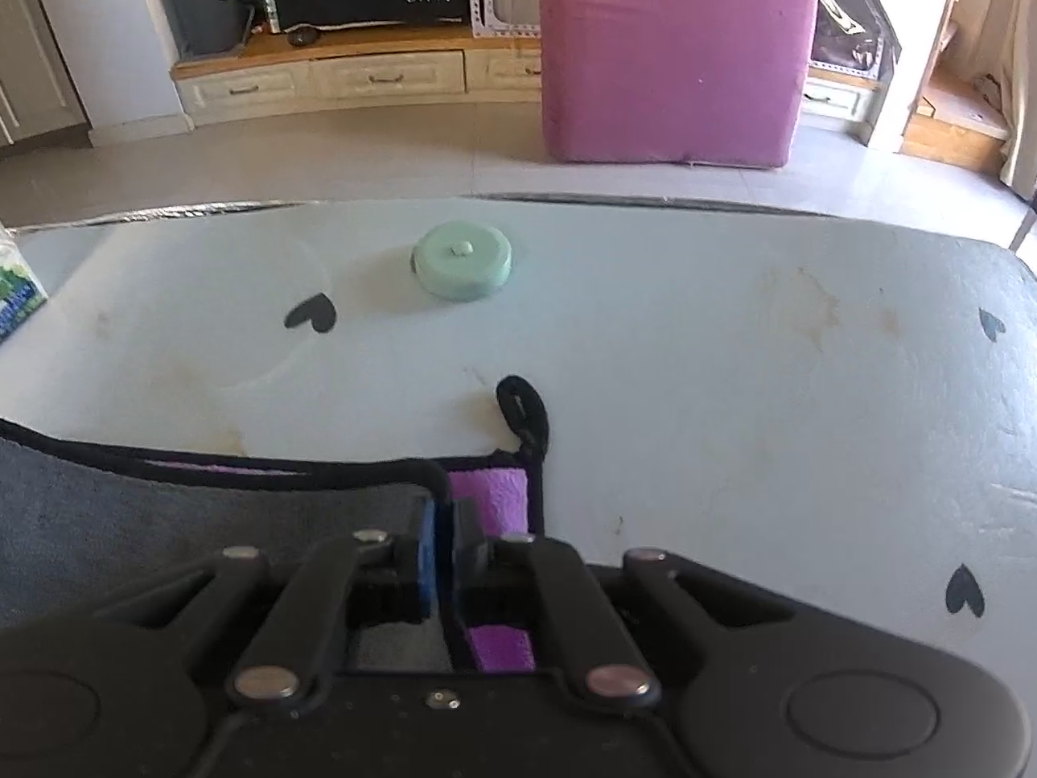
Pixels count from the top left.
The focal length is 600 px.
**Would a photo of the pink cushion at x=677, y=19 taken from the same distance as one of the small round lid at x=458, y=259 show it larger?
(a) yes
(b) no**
(a)

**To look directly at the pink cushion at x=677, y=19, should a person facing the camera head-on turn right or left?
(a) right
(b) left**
(b)

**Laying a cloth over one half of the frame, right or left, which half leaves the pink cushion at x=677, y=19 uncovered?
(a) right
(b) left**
(b)

